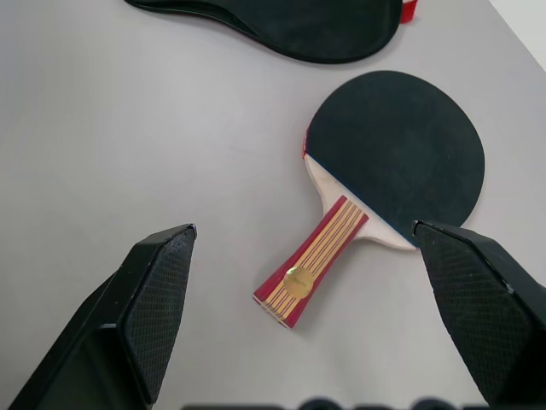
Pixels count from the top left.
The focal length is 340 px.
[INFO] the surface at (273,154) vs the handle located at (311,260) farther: The surface at (273,154)
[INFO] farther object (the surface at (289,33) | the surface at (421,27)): The surface at (421,27)
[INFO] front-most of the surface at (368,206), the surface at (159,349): The surface at (159,349)
